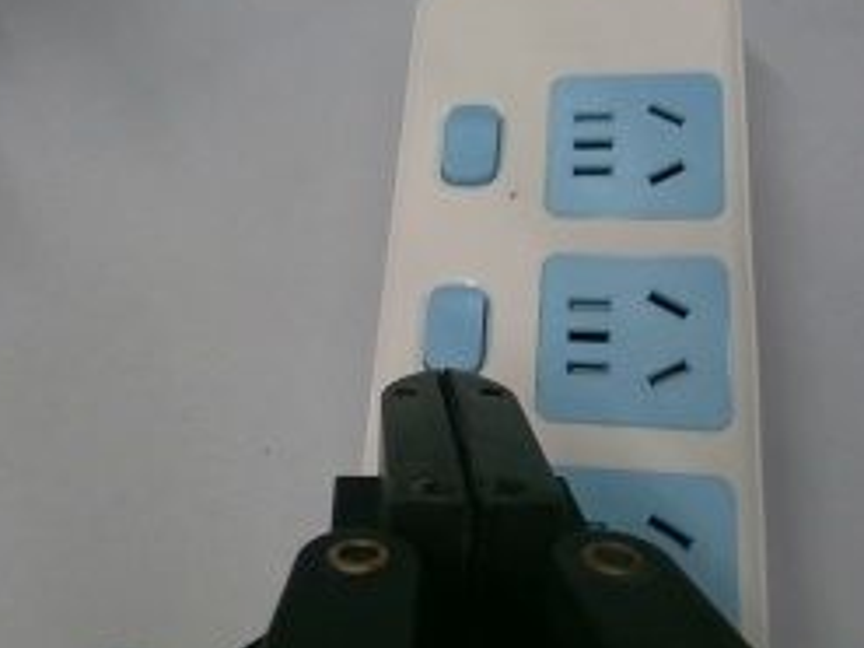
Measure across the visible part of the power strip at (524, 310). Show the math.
Actual span ≈ 6.9 cm
Edges: (383, 316), (754, 302)
Span in the image = √((754 - 383)² + (316 - 302)²) = 371 px
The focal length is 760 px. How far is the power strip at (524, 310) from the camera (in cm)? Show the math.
Depth = focal length × actual span / span in the image = 760 × 6.9 / 371 = 14.1 cm
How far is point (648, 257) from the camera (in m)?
0.14
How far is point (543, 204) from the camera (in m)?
0.15
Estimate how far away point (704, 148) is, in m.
0.15
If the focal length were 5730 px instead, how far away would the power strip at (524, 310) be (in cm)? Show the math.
Depth = focal length × actual span / span in the image = 5730 × 6.9 / 371 = 106.6 cm
